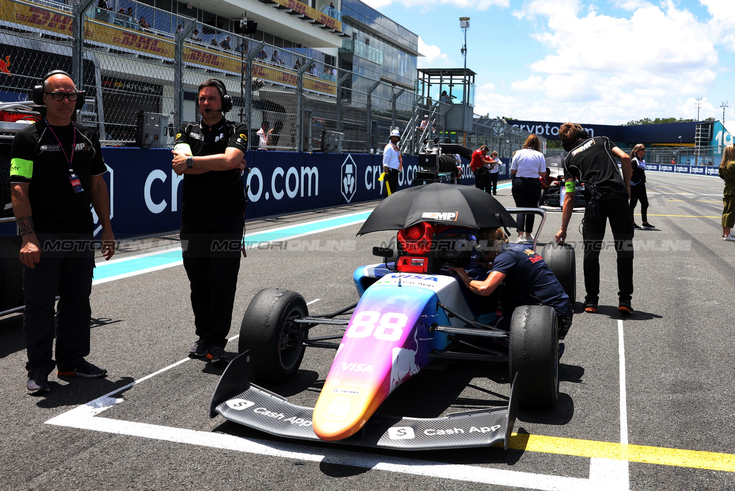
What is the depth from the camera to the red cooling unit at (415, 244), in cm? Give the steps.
Edge pixels: (422, 222), (422, 273)
True size parallel to the image plane ≈ 34.0 cm
Apparent size = 273 - 222 = 51 px
Focal length ≈ 660 px
Distance = focal length * true size / apparent size = 660 * 34.0 / 51 = 440.0 cm
